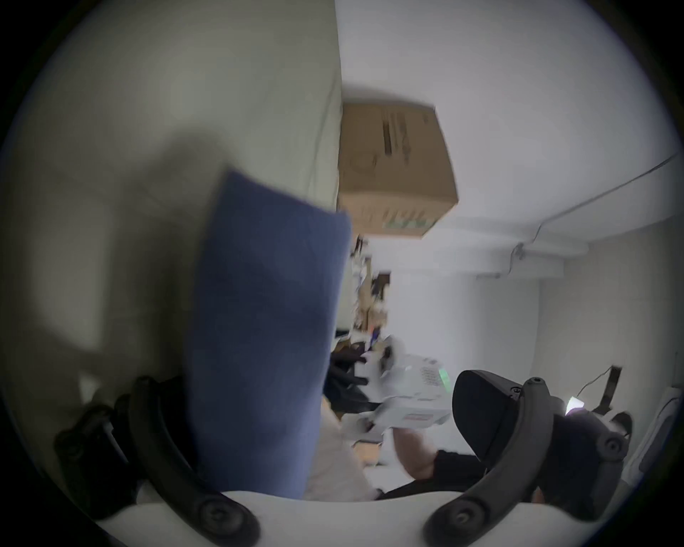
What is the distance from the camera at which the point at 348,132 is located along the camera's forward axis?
2.446 ft

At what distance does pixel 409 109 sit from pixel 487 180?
1.102 m

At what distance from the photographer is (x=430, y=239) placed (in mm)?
2793

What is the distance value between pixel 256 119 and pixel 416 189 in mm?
704

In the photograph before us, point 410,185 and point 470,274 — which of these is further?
point 470,274

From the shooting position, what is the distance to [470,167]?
1.251 metres

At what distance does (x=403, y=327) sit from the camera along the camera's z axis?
10.689 ft

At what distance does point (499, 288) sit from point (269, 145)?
4.461m

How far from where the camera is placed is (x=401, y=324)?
326.5 centimetres

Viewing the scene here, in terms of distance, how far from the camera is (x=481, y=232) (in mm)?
2272

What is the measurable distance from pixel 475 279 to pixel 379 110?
355.3cm

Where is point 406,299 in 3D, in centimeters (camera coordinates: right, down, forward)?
(108.5, 42.5, 331.9)

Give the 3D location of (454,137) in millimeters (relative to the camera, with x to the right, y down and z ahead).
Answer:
(719, -882, 980)

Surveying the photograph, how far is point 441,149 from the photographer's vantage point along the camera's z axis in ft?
2.403

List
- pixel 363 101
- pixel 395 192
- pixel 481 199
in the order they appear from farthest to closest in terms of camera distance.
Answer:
1. pixel 481 199
2. pixel 363 101
3. pixel 395 192

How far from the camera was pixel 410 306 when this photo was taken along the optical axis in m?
3.302

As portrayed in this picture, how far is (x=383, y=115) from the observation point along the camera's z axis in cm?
76.3

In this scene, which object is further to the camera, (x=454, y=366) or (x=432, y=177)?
(x=454, y=366)

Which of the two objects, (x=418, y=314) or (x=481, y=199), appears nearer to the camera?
(x=481, y=199)

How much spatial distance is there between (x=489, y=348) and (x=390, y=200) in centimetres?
395.4

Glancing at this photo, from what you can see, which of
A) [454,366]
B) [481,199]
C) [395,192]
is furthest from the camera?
[454,366]

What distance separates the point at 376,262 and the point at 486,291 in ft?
7.418

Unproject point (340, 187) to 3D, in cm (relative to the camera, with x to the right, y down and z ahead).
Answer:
(-0.6, -32.1, 70.7)
